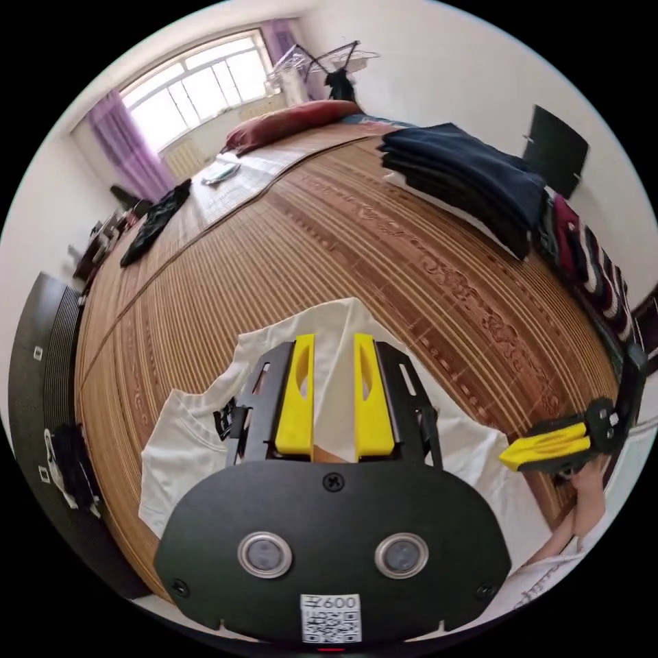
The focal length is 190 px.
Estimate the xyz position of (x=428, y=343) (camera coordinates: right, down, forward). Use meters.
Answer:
(0.143, 0.012, 0.266)

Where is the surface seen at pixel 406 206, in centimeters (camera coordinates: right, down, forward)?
(15.5, -26.3, 33.1)

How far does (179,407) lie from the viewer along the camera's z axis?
0.29 metres

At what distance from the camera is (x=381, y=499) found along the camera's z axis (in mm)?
42

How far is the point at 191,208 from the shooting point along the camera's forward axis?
1.940ft

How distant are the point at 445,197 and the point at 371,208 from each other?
0.504 feet

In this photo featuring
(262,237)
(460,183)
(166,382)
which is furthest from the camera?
(262,237)

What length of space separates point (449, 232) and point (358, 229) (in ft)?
0.58

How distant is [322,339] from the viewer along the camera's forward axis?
0.972ft

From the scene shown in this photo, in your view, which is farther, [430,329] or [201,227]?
[201,227]

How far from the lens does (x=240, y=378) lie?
0.29m

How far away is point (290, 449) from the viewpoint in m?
0.06

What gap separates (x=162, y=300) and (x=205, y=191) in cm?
62.4

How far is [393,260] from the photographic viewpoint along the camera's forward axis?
1.001 feet

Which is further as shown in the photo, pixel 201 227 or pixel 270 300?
pixel 201 227

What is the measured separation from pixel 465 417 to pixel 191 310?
1.814ft

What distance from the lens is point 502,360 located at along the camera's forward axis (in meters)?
0.22

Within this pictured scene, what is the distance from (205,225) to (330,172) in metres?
0.41

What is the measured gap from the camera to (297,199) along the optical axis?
1.348 ft

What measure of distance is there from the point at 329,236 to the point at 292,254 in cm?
8.4

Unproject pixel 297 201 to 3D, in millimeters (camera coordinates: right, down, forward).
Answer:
(-83, -329, 409)

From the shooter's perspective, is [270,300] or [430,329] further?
[270,300]

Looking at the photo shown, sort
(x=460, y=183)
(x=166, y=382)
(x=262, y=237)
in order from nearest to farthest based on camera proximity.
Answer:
1. (x=460, y=183)
2. (x=166, y=382)
3. (x=262, y=237)
